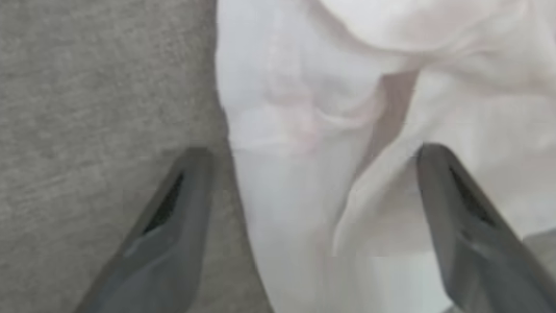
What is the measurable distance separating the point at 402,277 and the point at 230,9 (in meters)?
0.066

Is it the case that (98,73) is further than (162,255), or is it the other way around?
(98,73)

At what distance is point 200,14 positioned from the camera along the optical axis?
10.9 cm

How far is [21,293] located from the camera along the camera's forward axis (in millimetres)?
98

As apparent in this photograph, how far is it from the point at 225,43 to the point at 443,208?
5.3 cm

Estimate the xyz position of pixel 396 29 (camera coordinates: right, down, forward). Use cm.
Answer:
(2.2, -2.4, 9.2)

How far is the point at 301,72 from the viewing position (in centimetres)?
10.0

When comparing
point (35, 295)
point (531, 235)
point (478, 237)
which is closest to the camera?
point (478, 237)

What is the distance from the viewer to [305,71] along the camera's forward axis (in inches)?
3.92

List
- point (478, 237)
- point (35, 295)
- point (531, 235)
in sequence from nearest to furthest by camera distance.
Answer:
point (478, 237), point (35, 295), point (531, 235)

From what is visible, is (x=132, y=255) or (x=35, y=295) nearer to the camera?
(x=132, y=255)

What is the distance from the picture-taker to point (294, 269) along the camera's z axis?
0.108 metres

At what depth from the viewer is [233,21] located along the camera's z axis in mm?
101

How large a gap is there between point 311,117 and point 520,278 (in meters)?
0.049

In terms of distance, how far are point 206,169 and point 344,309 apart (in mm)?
42

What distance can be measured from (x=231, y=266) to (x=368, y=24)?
0.055 meters

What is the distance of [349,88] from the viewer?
9.8 centimetres

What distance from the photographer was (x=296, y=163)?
0.344ft

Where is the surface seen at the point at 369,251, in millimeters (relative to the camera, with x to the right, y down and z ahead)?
(19, 20, 108)

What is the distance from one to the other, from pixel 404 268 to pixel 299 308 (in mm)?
24

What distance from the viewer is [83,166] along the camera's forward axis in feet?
0.334

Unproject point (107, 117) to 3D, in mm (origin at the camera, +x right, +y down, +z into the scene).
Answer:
(-33, -8, 103)
